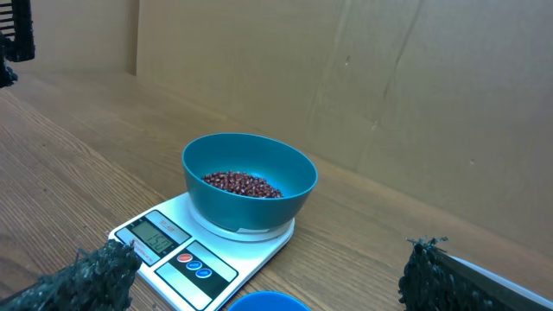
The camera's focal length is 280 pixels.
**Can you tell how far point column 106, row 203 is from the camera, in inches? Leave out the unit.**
15

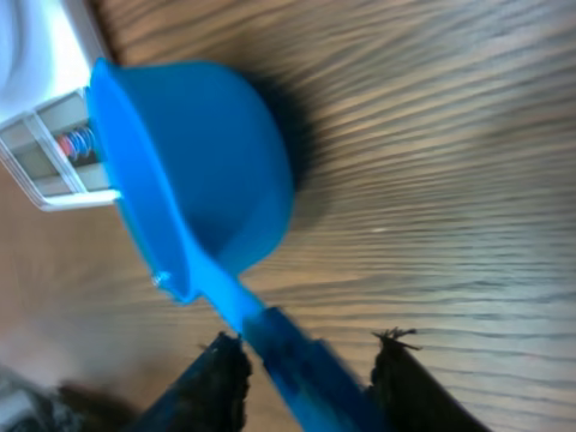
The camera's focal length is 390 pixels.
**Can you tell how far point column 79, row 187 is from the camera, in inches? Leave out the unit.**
10

